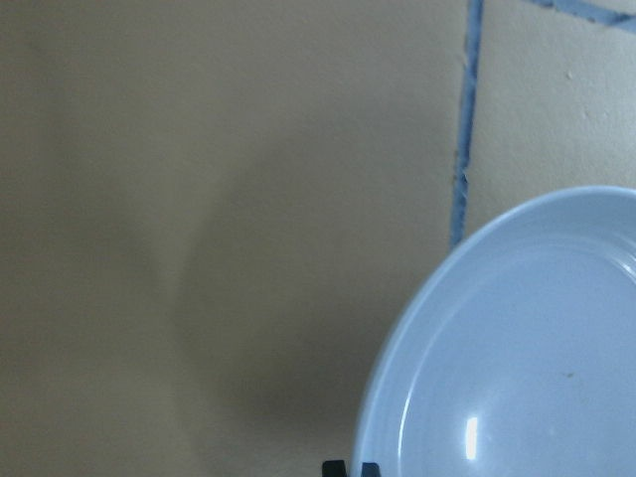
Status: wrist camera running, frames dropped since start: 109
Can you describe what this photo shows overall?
A pale-blue plate, cut off by the edge of the photo, sits on a beige tiled surface with blue lines between the tiles. The plate looks empty apart from a few tiny specks and a bright reflection. Soft shadows fall across the left side.

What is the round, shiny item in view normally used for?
It is normally used for serving or holding food.

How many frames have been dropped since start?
109 frames

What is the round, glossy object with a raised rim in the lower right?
a plate

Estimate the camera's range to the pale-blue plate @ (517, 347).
Around 18.9 cm.

